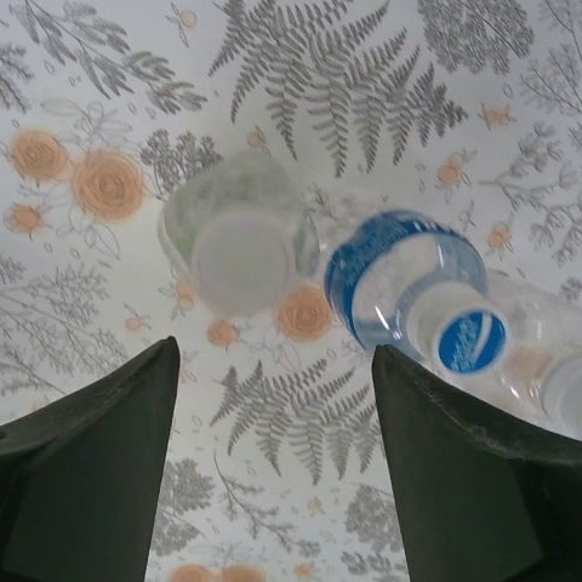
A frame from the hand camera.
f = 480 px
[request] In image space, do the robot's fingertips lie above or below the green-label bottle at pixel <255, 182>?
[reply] below
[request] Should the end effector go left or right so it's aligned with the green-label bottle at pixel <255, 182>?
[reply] left
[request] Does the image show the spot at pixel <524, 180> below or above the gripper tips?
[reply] above
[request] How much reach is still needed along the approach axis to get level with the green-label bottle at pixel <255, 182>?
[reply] 158mm
